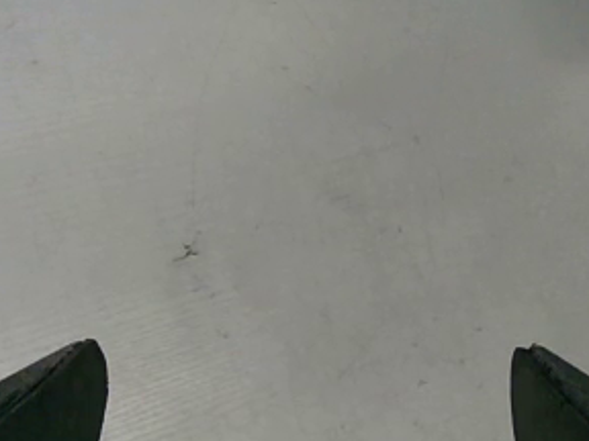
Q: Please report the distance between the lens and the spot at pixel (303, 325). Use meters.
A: about 0.393 meters
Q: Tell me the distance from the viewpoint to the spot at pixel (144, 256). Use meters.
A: about 0.392 meters
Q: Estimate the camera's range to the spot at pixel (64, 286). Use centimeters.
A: about 38.2 centimeters
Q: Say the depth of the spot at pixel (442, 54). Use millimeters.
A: about 455 millimeters
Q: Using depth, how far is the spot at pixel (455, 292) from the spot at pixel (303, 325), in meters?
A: about 0.081 meters
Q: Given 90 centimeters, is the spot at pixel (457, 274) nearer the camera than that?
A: yes
